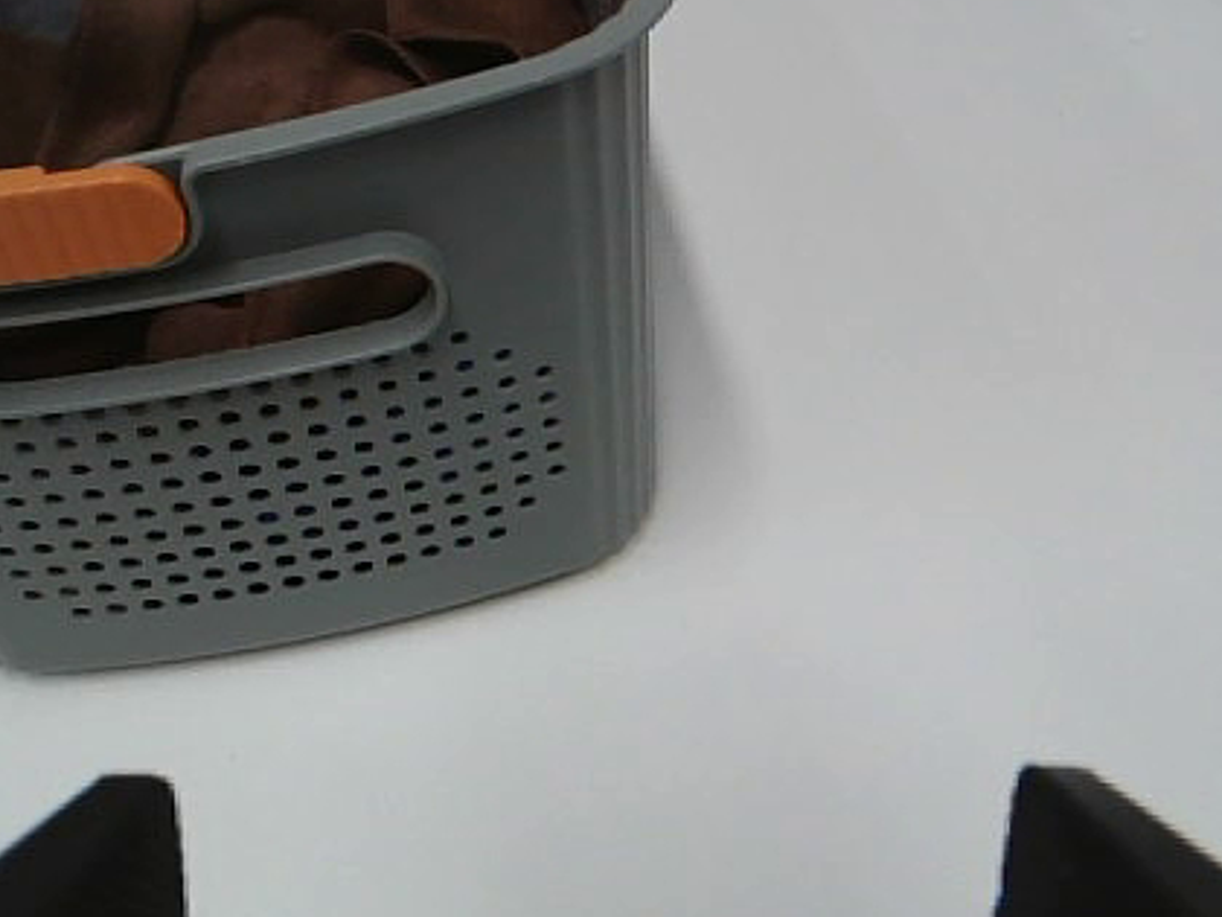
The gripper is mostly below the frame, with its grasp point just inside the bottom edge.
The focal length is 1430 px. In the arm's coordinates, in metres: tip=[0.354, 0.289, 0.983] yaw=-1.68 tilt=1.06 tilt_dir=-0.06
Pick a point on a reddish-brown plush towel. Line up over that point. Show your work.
Reddish-brown plush towel: at (274, 33)
Where the gripper would land: below the image
Gap right in the image ~ -0.120 m
Gap up in the image ~ 0.393 m
Image right, in the arm's axes = (cos(yaw), sin(yaw)) = (cos(-1.68), sin(-1.68)) = (-0.109, -0.994)
Image up, in the arm's axes = (-sin(yaw), cos(yaw)) = (0.994, -0.109)
Move = gap right * image right + gap up * image up = -0.120 * (-0.109, -0.994) + 0.393 * (0.994, -0.109) = (0.404, 0.076) m
Goal = tip + move = (0.354, 0.289) + (0.404, 0.076) = (0.758, 0.365) m
Distance to move = sqrt(0.404**2 + 0.076**2) = 0.411 m
Already lined up (within 0.02 m)? 0.411 >= 0.02, so no
